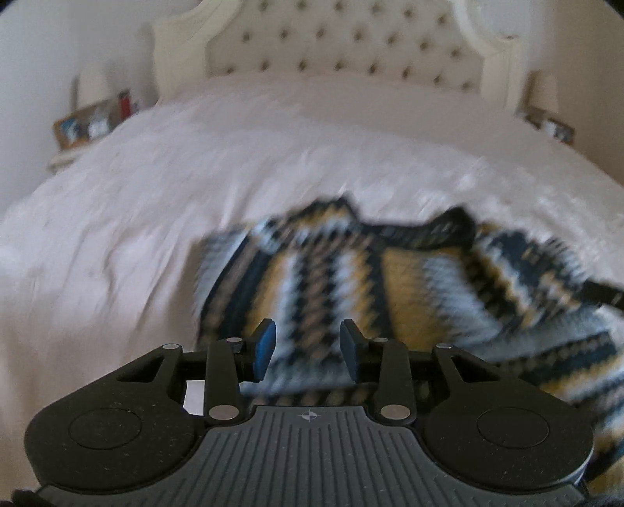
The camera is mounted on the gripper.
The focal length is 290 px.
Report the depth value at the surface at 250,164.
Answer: 45.2 centimeters
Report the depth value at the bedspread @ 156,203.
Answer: 36.3 centimeters
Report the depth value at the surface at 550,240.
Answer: 30.3 centimeters
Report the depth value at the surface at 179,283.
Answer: 25.4 centimeters
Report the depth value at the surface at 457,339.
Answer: 20.4 centimeters
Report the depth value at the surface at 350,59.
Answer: 100.3 centimeters
